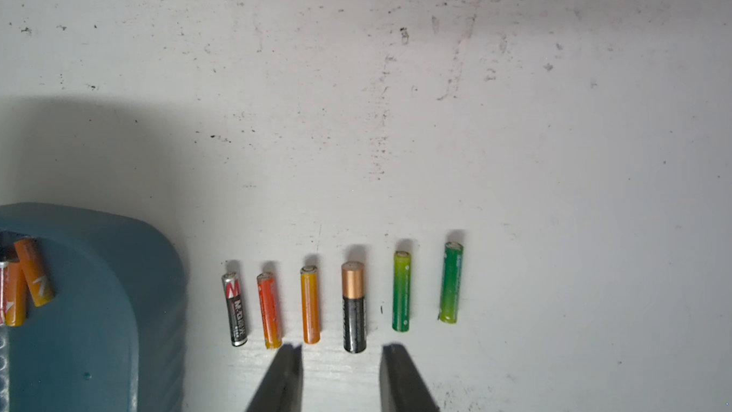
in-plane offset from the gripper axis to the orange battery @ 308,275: 1.5 centimetres to the left, 6.8 centimetres down
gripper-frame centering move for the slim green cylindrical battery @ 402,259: 4.0 centimetres to the right, 5.5 centimetres down
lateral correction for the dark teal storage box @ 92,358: left
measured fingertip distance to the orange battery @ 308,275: 12.4 centimetres
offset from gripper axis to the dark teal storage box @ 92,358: 16.6 centimetres to the left, 13.8 centimetres down
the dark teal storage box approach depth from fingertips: 10.3 centimetres
